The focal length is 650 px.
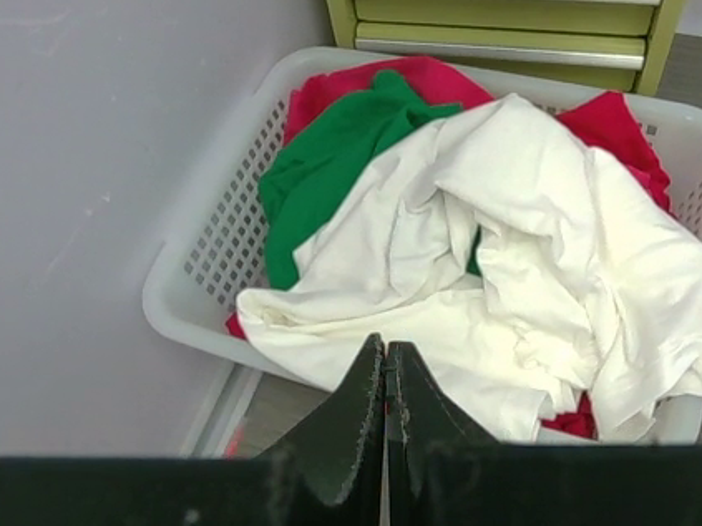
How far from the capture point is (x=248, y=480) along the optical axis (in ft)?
0.111

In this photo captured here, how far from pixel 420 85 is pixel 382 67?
0.040 metres

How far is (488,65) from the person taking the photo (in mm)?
550

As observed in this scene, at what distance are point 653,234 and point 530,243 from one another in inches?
2.95

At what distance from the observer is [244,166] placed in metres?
0.496

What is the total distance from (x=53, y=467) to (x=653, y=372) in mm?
346

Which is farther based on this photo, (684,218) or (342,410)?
(684,218)

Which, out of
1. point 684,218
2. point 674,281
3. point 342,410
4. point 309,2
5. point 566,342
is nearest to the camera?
point 342,410

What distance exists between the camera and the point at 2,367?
1.152 ft

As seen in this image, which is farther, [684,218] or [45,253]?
[684,218]

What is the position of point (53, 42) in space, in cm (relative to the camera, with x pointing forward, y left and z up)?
(33.1, 14.5, 10.8)

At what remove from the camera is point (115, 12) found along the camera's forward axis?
1.194 ft

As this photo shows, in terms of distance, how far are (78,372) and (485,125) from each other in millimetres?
285

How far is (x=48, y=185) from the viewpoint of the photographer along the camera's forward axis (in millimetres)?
351

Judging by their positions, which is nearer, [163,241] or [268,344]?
[268,344]

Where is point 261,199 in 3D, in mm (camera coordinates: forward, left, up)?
(499, 67, 47)

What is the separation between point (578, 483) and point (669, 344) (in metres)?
0.337

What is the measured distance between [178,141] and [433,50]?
0.234 metres

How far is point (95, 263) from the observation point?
398 millimetres

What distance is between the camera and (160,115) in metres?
0.420

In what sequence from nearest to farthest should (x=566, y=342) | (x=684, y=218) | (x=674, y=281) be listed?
(x=674, y=281), (x=566, y=342), (x=684, y=218)

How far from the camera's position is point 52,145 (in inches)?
13.67

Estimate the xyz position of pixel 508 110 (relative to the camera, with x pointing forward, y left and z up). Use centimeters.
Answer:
(38.0, -9.3, 9.0)
